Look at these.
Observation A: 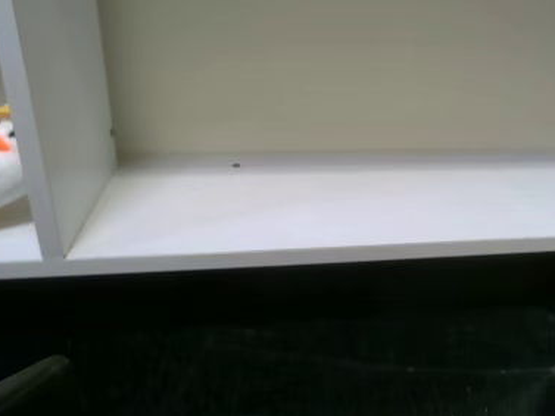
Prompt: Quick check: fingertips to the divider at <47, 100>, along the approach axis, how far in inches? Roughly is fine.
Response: 8 inches.

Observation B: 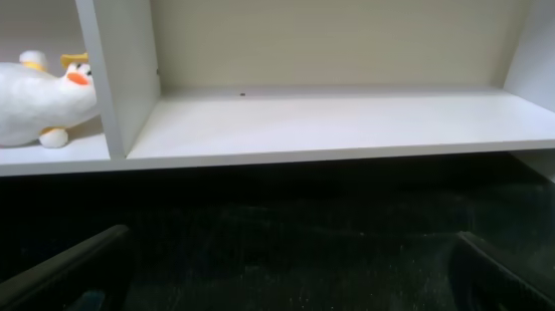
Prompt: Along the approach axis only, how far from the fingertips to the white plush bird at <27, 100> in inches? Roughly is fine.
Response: 7 inches.

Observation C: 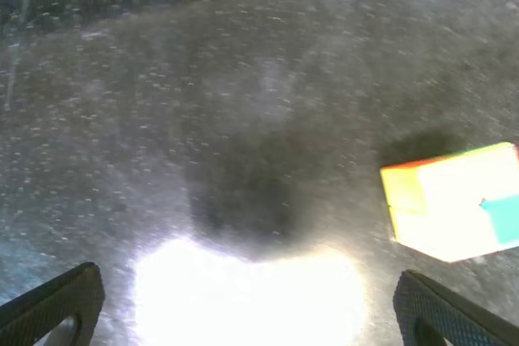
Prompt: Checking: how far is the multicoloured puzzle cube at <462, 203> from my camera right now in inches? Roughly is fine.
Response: 6 inches.

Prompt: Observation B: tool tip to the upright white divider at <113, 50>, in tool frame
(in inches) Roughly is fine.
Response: 6 inches to the left, 0 inches up, 8 inches forward.

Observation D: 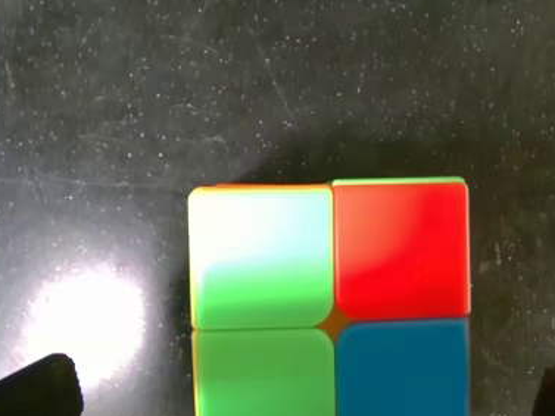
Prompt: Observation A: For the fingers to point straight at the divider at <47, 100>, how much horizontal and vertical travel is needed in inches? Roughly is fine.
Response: 6 inches to the left, 0 inches up.

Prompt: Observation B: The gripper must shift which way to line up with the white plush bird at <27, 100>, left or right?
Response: Left.

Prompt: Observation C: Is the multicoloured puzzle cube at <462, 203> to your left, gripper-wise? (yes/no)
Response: No.

